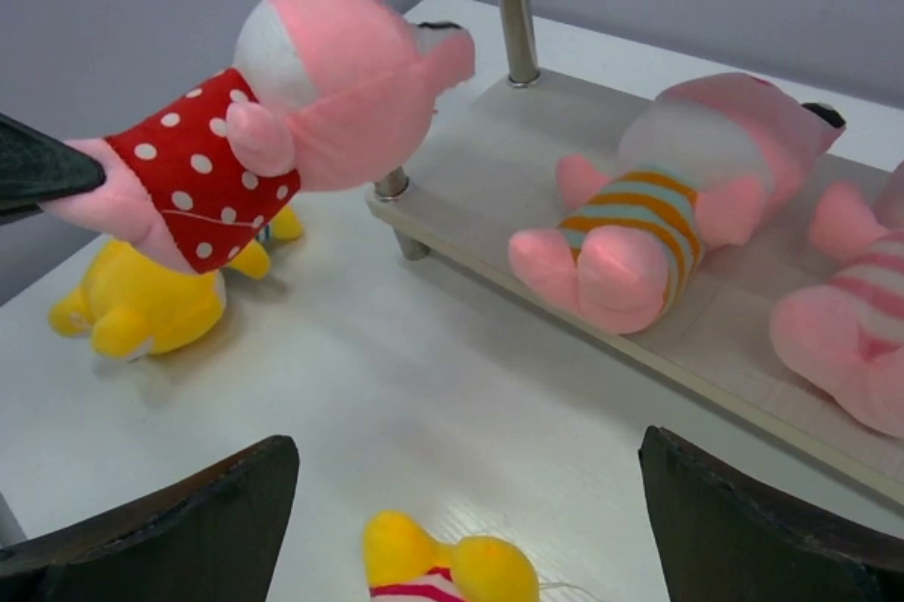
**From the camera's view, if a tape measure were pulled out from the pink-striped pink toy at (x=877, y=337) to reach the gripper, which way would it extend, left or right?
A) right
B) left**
B

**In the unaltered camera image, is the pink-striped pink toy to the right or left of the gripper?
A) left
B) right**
B

